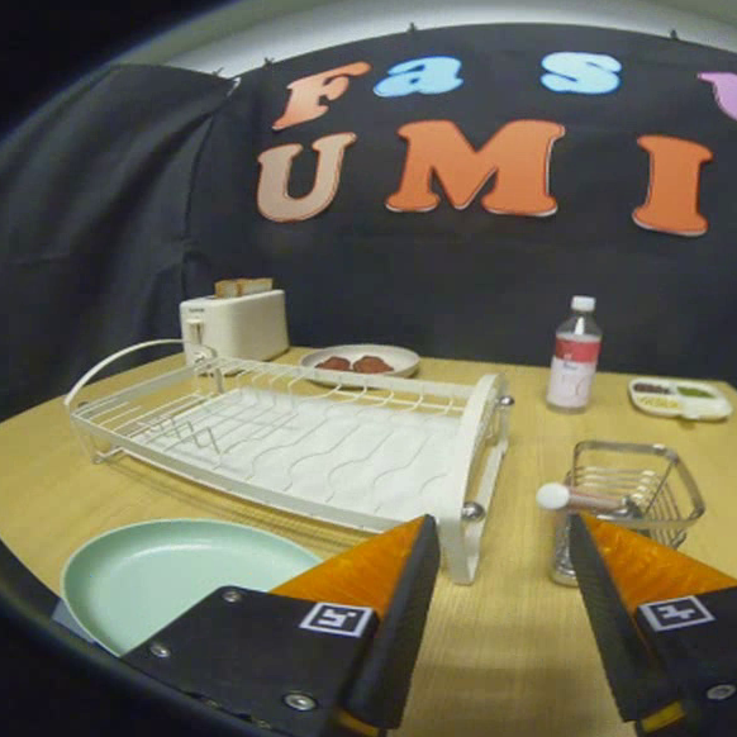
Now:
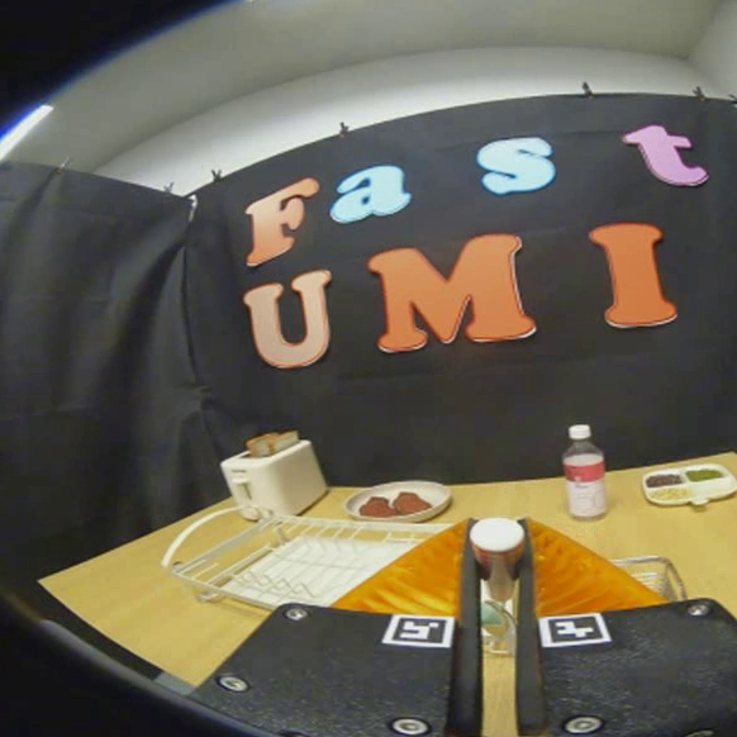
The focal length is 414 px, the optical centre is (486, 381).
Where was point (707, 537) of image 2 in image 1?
[692, 455]
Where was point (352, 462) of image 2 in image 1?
[323, 324]
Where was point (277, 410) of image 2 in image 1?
[261, 266]
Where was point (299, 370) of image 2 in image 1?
[294, 224]
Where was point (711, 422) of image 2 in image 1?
[713, 340]
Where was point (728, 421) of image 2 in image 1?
[731, 344]
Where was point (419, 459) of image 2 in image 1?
[397, 326]
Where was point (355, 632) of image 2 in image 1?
on the gripper
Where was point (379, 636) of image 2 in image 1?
on the gripper
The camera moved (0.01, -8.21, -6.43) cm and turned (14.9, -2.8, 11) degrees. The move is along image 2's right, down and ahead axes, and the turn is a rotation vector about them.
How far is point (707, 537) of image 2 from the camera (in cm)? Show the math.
Same point in image 1: (692, 455)
Lens distortion: too large to triangulate
Depth by eye ≈ 48.6 cm
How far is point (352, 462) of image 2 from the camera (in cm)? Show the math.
Same point in image 1: (323, 324)
Lens distortion: too large to triangulate
Depth by eye ≈ 96.4 cm
